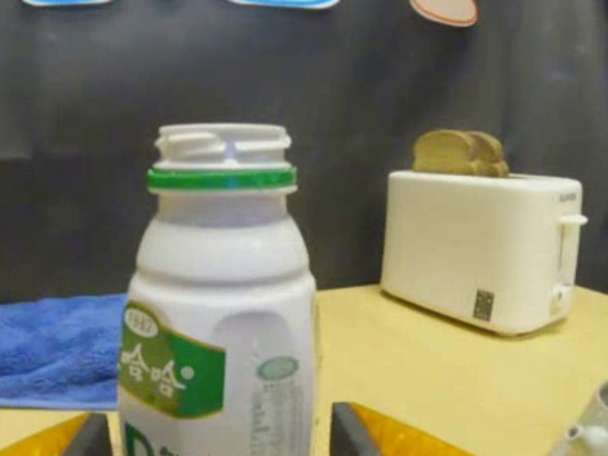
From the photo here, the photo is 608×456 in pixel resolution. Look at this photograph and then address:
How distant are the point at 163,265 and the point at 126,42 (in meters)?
0.45

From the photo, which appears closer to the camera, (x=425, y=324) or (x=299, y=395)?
(x=299, y=395)

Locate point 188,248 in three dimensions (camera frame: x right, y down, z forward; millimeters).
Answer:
(-26, 6, 113)

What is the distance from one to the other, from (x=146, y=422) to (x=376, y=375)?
1.040 feet

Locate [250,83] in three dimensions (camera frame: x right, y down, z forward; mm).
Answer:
(-57, -183, 537)

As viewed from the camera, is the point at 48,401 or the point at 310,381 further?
the point at 48,401

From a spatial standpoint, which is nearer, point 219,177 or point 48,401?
point 219,177

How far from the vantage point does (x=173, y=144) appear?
0.12 metres

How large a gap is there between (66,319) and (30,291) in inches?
5.17

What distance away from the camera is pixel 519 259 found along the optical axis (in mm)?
453

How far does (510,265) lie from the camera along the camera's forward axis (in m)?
0.46

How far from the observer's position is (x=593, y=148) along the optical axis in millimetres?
749

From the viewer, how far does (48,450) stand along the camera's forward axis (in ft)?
0.35

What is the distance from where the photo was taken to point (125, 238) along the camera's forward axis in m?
0.52

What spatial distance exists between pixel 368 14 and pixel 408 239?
1.062ft

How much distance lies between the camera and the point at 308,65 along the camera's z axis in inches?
22.10

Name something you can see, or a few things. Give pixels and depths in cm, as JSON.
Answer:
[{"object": "bottle", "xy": [219, 378], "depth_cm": 11.1}]

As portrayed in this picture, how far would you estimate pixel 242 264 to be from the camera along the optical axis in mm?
113
